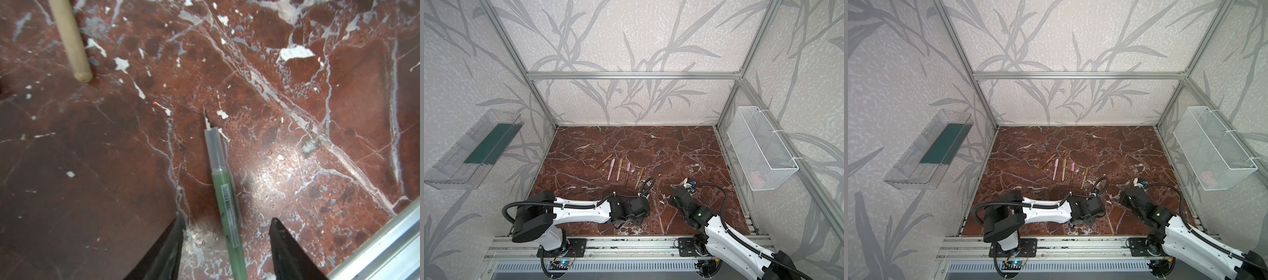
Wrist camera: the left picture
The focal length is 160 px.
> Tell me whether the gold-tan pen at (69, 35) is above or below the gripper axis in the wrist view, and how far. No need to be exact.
up 0.10 m
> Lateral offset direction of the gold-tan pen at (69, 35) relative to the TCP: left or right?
left
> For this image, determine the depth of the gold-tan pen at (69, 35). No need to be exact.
0.11 m
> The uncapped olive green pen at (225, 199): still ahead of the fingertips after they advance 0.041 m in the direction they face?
no
